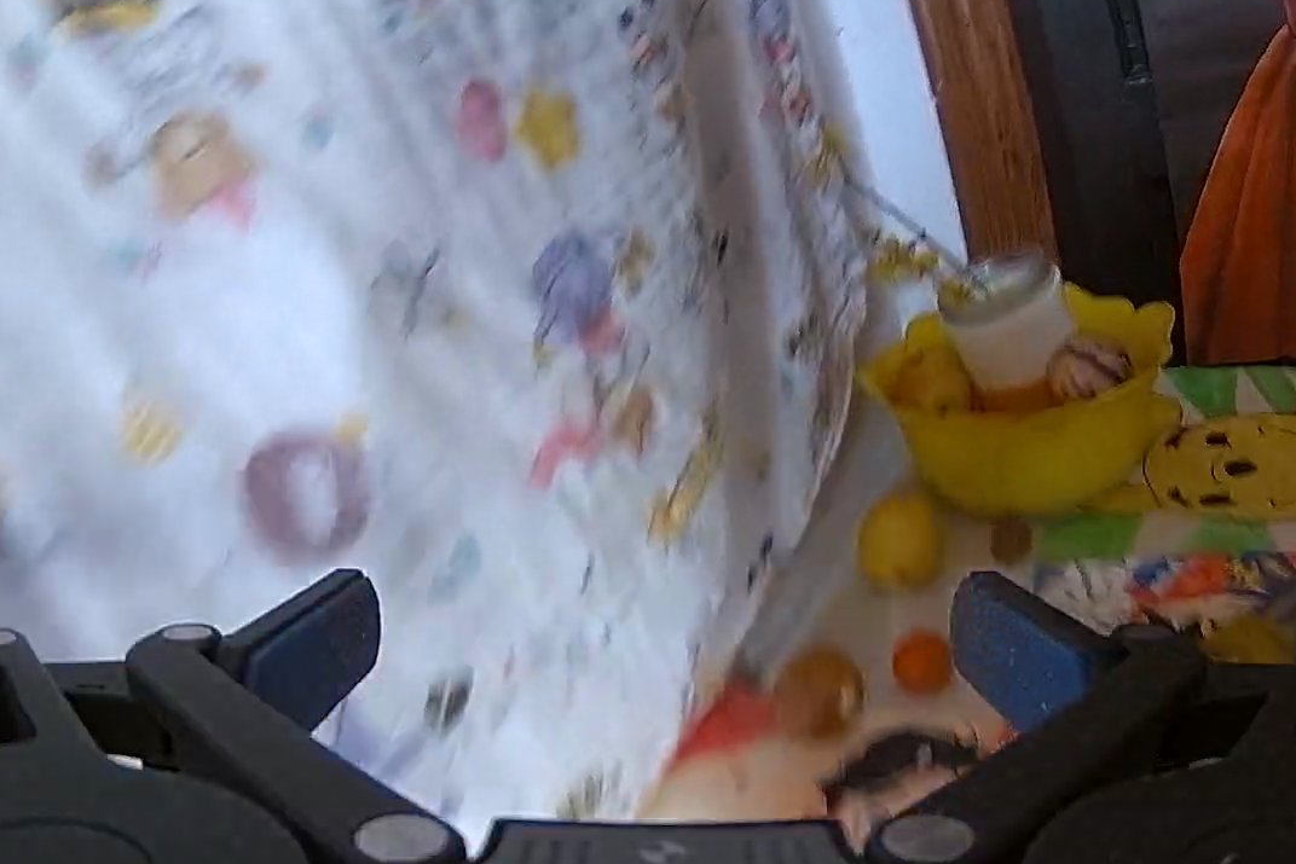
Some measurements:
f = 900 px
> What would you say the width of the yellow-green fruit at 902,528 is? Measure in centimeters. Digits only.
5.1
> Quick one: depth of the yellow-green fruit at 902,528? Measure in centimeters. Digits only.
51.5
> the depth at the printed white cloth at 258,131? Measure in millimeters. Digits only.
220
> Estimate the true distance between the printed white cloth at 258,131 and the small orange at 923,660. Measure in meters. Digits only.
0.390
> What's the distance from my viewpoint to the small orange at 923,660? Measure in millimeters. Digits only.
434
